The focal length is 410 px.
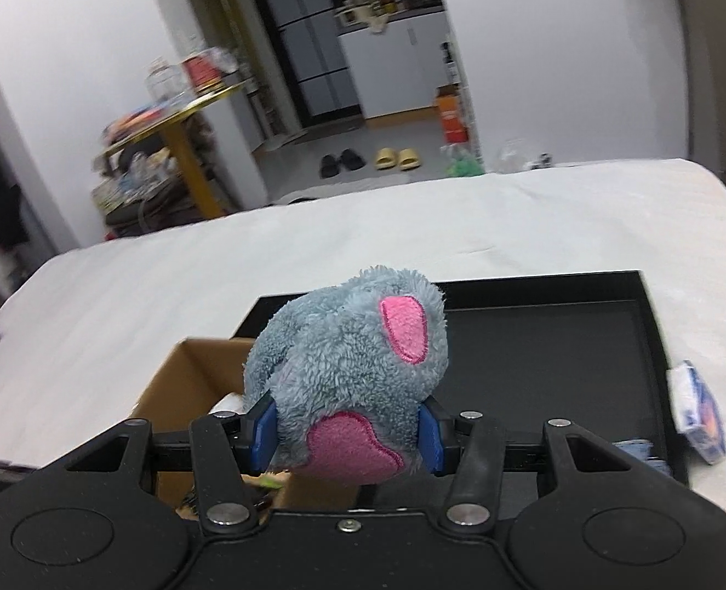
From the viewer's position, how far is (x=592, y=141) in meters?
1.29

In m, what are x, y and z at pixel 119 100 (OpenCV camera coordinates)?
(-1.127, -0.910, 1.502)

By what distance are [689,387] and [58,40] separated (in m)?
2.14

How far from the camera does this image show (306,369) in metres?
0.11

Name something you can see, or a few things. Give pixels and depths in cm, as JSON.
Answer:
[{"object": "grey plush toy", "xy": [348, 370], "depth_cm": 11.2}, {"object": "black tray", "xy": [551, 347], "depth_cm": 31.7}]

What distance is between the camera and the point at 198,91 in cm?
103.9

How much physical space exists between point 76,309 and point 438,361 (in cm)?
87.2

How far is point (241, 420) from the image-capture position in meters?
0.10

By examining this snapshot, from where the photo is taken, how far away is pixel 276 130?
3.14 m

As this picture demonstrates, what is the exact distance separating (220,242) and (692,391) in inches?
28.65

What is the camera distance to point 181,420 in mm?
299

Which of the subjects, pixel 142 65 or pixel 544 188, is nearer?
pixel 544 188

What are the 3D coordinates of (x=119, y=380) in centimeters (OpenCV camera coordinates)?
(-32.6, 11.5, 47.2)

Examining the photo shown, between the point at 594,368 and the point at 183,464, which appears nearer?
the point at 183,464

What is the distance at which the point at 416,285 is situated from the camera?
0.13 m

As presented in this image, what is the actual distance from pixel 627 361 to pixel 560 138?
133.4cm

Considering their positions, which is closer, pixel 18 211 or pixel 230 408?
pixel 230 408

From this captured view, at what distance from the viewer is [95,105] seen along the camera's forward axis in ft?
4.62
